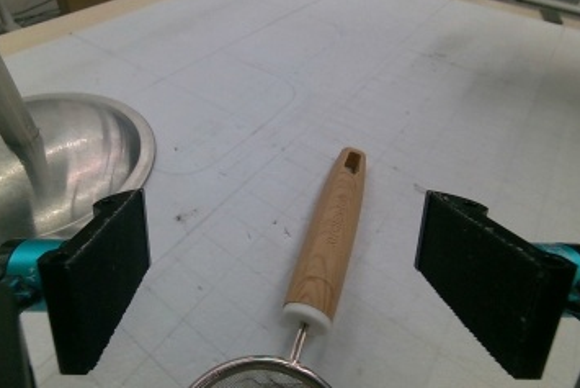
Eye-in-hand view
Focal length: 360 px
A gripper closing on the wooden handle near (329,238) needs an opening of about 0.023m.
The wooden handle near (329,238) has a depth from the camera of 0.168m.
